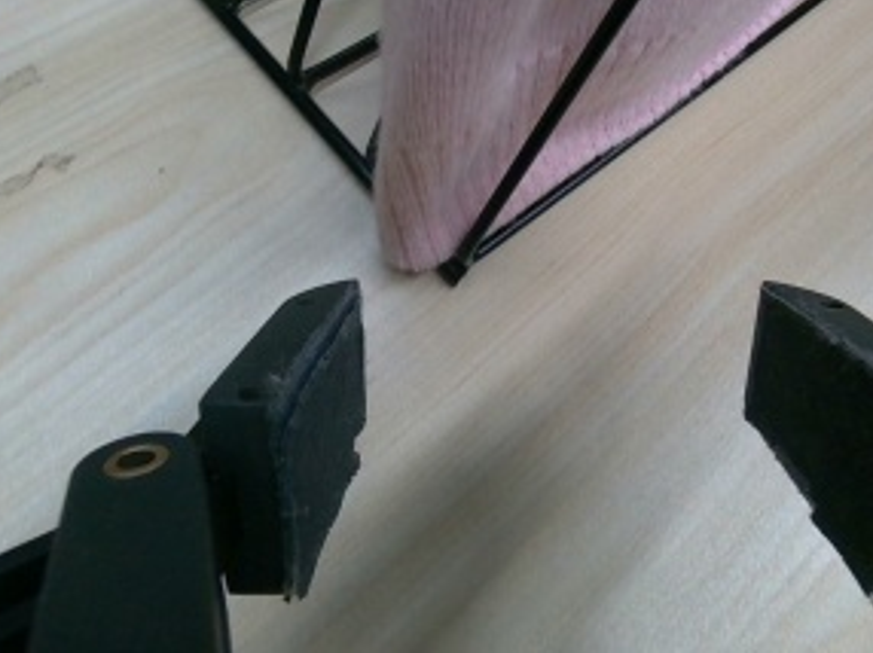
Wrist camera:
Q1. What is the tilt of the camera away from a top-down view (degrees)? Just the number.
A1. 18

